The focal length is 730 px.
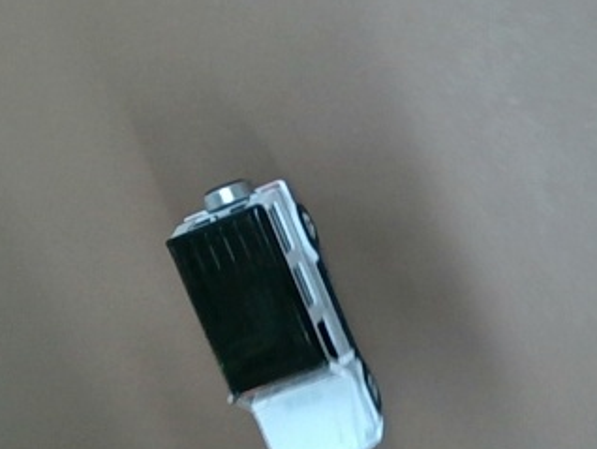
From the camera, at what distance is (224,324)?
28.1cm

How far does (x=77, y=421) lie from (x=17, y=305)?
0.063 metres

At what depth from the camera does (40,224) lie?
35.5 cm

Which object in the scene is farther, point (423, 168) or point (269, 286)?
point (423, 168)

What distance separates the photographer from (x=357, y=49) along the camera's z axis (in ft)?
1.049

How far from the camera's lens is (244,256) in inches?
10.79

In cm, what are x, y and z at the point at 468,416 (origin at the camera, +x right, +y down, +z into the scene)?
(7.9, 8.9, 33.1)

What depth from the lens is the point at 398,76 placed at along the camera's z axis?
318 millimetres

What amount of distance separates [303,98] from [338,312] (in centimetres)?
9.7

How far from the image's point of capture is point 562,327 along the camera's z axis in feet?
1.045

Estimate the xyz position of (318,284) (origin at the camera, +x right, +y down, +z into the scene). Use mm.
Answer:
(8, 24, 289)

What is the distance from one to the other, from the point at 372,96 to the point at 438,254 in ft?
0.251

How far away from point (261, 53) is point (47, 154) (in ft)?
0.363

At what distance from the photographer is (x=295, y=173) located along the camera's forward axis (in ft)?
1.087

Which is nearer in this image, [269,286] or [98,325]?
[269,286]

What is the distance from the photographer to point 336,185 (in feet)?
1.078

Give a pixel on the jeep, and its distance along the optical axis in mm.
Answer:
(275, 324), 277 mm

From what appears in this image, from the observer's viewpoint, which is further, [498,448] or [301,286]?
[498,448]
